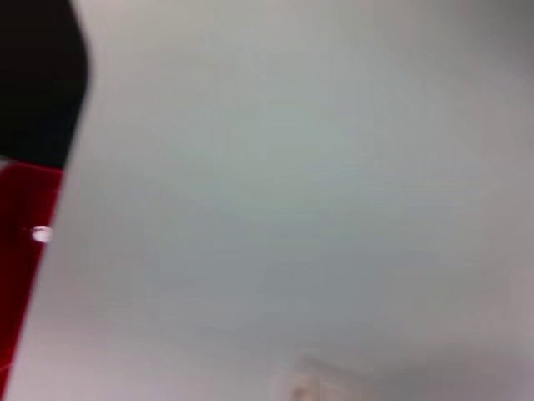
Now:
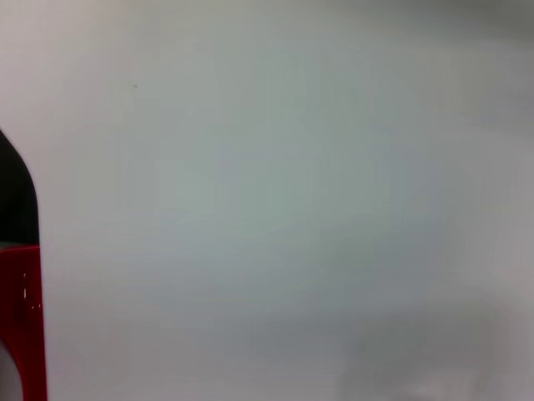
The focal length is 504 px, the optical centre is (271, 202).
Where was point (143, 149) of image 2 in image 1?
[206, 72]
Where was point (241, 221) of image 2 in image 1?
[279, 166]
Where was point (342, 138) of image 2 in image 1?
[398, 118]
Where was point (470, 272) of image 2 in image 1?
[485, 280]
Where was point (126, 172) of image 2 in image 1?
[184, 88]
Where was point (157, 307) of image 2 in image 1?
[176, 220]
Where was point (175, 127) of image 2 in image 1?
[243, 60]
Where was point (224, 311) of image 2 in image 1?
[238, 244]
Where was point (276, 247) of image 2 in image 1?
[305, 200]
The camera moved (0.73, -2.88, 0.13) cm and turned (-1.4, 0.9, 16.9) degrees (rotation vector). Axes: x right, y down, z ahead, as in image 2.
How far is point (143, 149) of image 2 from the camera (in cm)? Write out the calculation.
In image 1: (206, 72)
Lens distortion: small
Without the rotation = (206, 72) rotated by (1.4, -0.9, -16.9) degrees = (160, 85)
Disparity in y = 85 − 149 = -64 px
Pixels from centre = 85 − 202 = -117 px
Depth = (focal length × move down − pixels from centre × move ahead) / disparity = (504 × (-2.88) − (-117) × 0.13) / (-64) = (-1451.52 − (-15.21)) / (-64) = -1436.31 / (-64) = 22.4 cm
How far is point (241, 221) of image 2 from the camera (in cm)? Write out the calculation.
In image 1: (279, 166)
Lens distortion: small
Without the rotation = (279, 166) rotated by (1.4, -0.9, -16.9) degrees = (259, 154)
Disparity in y = 154 − 221 = -67 px
Pixels from centre = 154 − 202 = -48 px
Depth = (focal length × move down − pixels from centre × move ahead) / disparity = (504 × (-2.88) − (-48) × 0.13) / (-67) = (-1451.52 − (-6.24)) / (-67) = -1445.28 / (-67) = 21.6 cm
